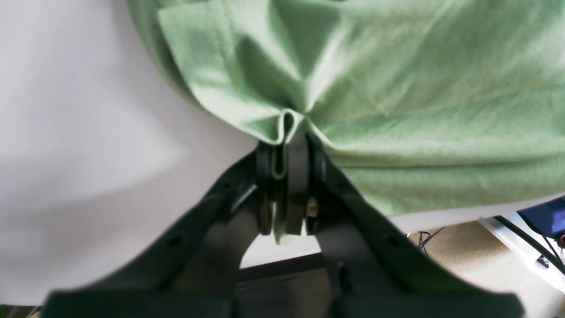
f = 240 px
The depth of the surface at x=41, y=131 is 12.5 cm.
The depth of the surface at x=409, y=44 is 11.0 cm.
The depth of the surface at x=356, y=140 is 12.1 cm.
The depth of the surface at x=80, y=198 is 13.7 cm.
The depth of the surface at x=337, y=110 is 11.8 cm.
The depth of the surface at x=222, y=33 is 10.0 cm.
